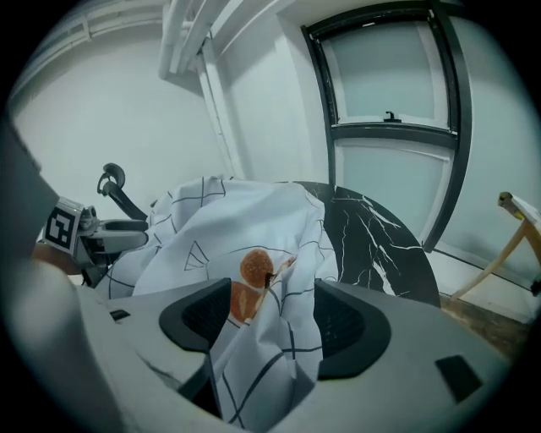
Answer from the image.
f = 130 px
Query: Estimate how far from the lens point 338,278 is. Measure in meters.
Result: 0.157 m or so.
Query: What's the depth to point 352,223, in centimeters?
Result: Roughly 24.3 cm from the viewpoint.
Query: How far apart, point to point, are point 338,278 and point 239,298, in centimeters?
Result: Best guess: 13.5 cm.
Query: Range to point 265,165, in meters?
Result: It's 1.109 m away.
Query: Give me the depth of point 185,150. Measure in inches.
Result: About 42.9 in from the camera.
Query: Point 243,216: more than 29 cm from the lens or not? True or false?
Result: False
